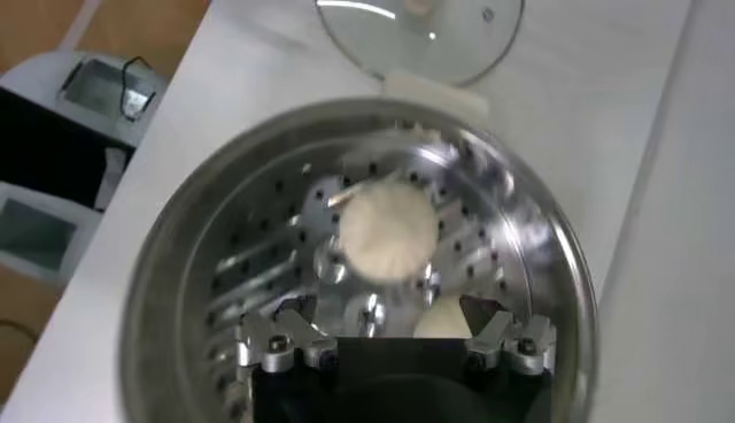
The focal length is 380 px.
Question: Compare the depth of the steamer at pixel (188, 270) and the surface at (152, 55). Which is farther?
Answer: the surface at (152, 55)

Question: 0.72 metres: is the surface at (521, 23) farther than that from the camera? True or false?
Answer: false

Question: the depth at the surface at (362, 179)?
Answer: 0.313 metres

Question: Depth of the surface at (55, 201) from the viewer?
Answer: 0.894 metres

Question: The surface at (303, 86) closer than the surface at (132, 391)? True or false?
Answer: false

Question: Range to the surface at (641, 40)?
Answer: 0.517 metres

